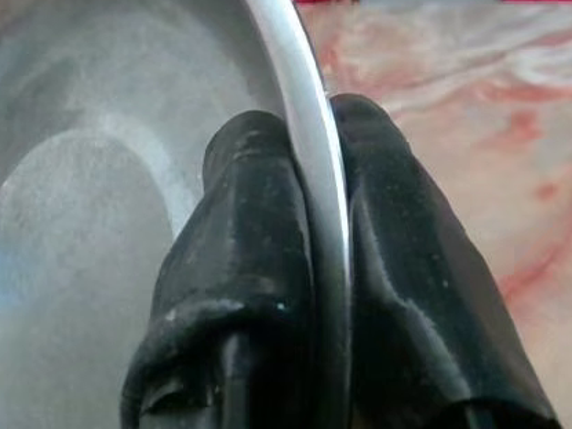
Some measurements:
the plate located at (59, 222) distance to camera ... 144 mm
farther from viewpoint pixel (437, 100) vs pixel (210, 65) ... Pixel (437, 100)
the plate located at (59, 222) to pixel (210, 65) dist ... 61 mm
